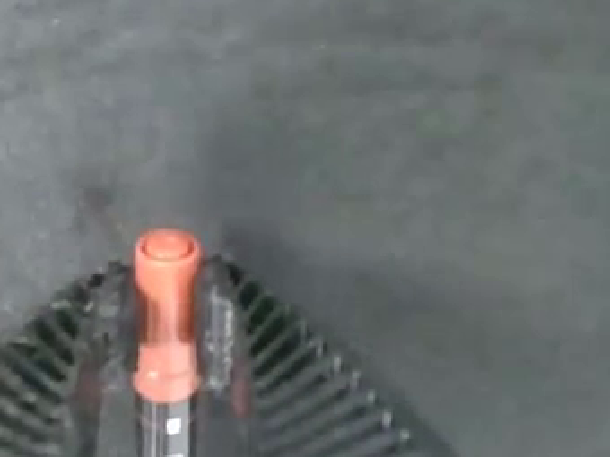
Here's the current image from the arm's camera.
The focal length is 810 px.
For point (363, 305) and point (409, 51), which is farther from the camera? Point (363, 305) sits farther back.
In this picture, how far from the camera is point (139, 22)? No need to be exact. Point (139, 22) sits about 12 centimetres away.
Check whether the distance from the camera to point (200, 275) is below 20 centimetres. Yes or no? yes
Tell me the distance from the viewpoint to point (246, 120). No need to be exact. Depth: 13 centimetres.
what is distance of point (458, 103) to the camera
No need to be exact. Maybe 13 centimetres.
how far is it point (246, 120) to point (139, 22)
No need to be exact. Best guess: 2 centimetres.
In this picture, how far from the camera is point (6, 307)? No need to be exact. Estimated at 14 centimetres.
